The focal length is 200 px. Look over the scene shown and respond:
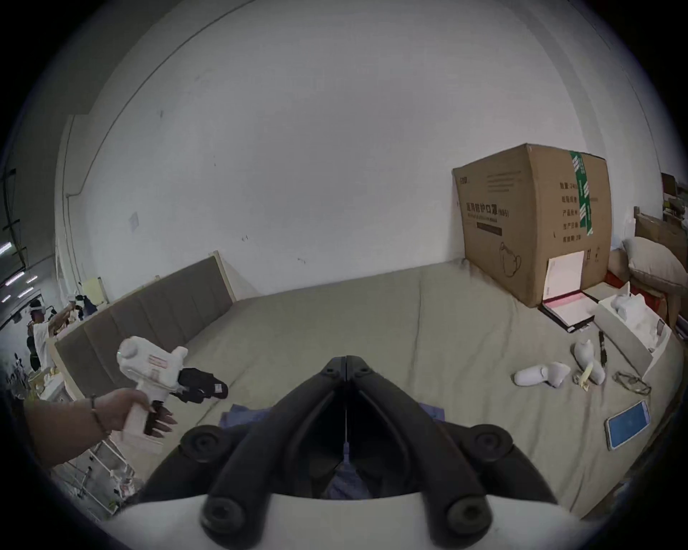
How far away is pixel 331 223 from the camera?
3.540 feet

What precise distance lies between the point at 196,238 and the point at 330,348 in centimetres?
132.0

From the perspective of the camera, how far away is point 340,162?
965mm

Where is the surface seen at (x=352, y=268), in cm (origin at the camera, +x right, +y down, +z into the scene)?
(4.8, -4.2, 114.5)

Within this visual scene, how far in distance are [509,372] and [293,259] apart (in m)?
1.129

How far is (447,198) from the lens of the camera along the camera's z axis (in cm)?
94.7

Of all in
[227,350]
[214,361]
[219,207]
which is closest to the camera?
[214,361]

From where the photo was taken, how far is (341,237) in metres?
1.098

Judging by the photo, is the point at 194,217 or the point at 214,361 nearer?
the point at 214,361

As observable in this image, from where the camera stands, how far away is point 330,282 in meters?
1.193

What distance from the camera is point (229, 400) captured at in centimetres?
42.7

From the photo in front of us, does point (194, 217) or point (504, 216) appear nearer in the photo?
point (504, 216)

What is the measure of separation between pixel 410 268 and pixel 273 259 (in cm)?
80.9

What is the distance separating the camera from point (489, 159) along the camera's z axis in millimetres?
536

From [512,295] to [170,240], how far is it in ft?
7.165

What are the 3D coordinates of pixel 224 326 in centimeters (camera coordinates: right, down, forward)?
(-63.0, 26.8, 93.2)

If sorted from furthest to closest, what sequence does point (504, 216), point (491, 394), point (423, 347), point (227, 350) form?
point (227, 350)
point (504, 216)
point (423, 347)
point (491, 394)

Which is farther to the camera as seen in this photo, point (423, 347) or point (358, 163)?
point (358, 163)

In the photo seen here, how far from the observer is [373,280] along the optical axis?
105.3 cm

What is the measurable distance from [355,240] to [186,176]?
1323mm

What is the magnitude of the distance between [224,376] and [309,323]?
1.219 feet

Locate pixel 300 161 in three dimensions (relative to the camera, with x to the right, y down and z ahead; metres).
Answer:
(-0.237, -0.624, 0.985)

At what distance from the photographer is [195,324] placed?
92.2cm
